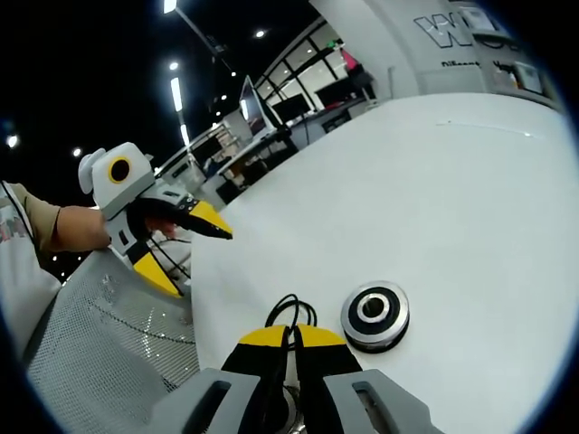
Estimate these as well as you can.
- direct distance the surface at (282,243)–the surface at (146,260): 15.8 cm
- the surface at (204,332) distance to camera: 17.8 cm
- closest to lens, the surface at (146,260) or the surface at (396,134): The surface at (146,260)
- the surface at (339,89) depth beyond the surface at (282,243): 193.3 cm
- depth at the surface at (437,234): 12.6 cm
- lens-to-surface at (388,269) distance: 13.2 cm
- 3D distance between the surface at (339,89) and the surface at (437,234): 293.2 cm
